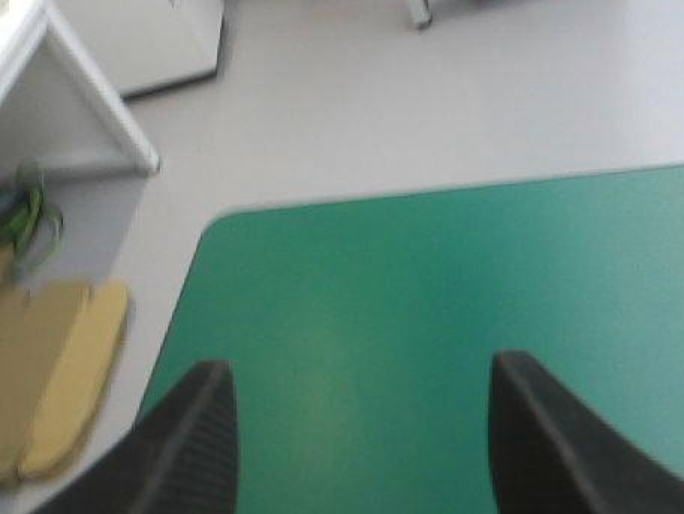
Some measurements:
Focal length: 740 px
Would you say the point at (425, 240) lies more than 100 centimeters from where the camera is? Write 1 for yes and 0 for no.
0
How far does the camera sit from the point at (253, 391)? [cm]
53.2 centimeters
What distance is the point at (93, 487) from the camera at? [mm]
84 millimeters
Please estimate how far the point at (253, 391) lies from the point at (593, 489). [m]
0.468 meters
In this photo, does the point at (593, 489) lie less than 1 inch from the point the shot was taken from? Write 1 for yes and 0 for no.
0
